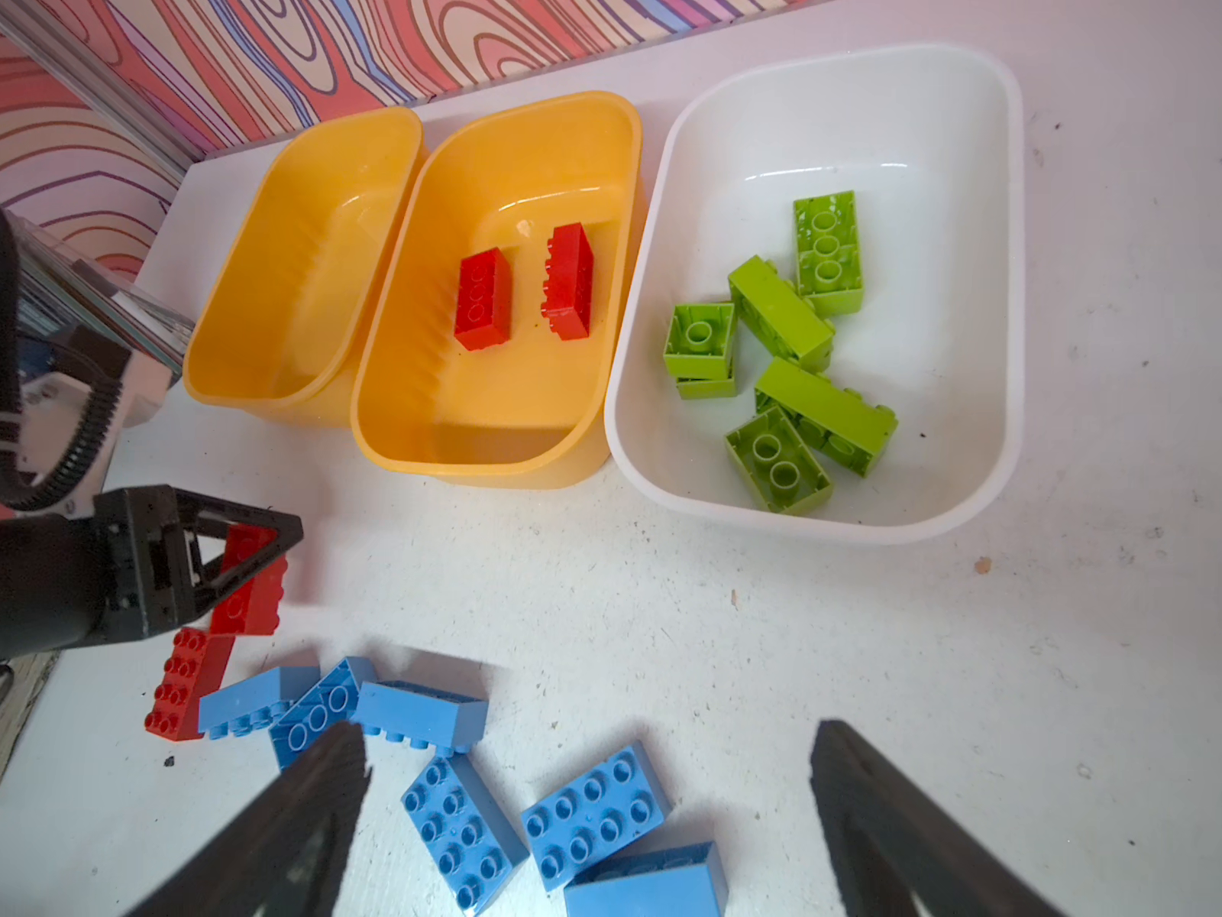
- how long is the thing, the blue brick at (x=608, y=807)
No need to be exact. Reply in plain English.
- Maybe 0.07 m.
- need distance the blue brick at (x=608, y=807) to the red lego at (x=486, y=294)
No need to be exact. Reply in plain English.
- Just about 0.29 m.
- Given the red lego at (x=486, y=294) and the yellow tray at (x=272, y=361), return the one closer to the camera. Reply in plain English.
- The red lego is the nearer one.
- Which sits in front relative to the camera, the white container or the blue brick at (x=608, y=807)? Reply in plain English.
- The blue brick, it seems.
